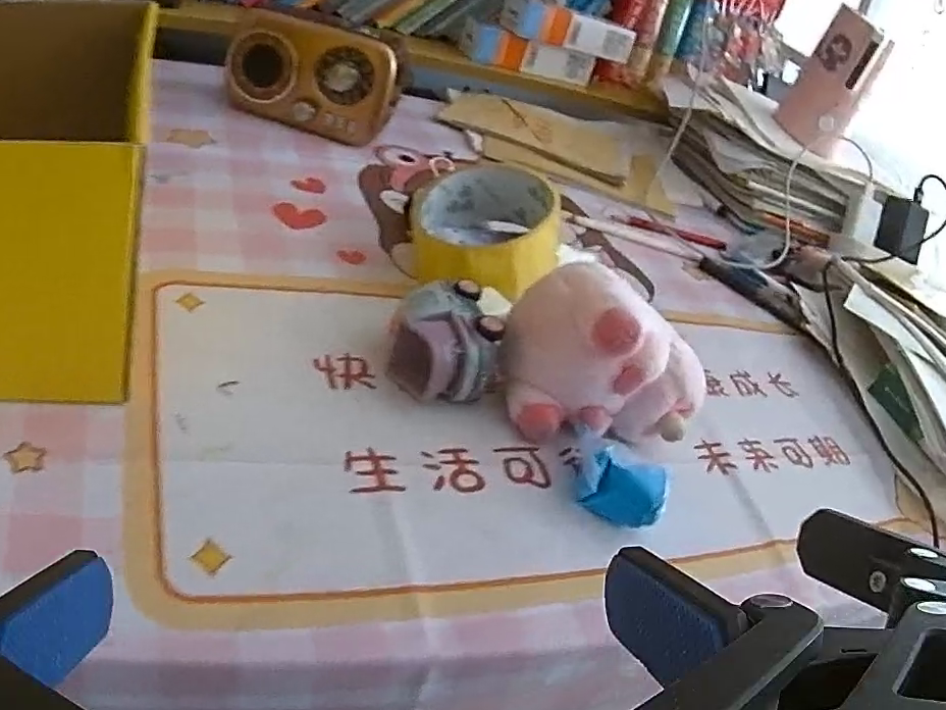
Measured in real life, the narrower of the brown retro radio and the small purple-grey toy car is the small purple-grey toy car.
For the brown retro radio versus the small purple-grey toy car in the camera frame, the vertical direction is up.
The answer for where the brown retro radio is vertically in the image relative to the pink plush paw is up.
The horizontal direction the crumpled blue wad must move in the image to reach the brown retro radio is left.
